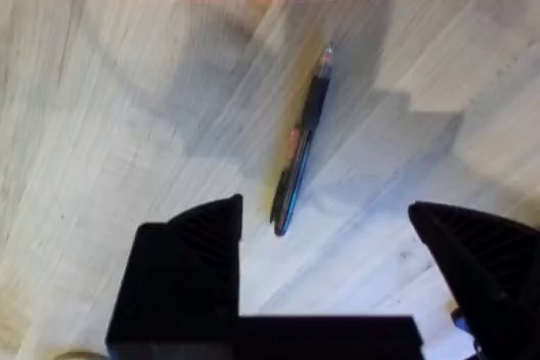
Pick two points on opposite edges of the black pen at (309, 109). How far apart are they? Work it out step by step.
Physical size ≈ 14.0 cm
Edges: (275, 231), (329, 43)
Apparent size = sqrt((329 - 275)^2 + (231 - 43)^2) = 196 px
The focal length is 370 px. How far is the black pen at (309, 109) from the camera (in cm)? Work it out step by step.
Depth = focal length * physical size / apparent size = 370 * 14.0 / 196 = 26.4 cm
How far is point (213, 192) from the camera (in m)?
0.284
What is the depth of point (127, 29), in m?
0.224
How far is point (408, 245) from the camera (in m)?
0.301
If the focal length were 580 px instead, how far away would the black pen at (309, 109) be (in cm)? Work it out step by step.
Depth = focal length * physical size / apparent size = 580 * 14.0 / 196 = 41.4 cm
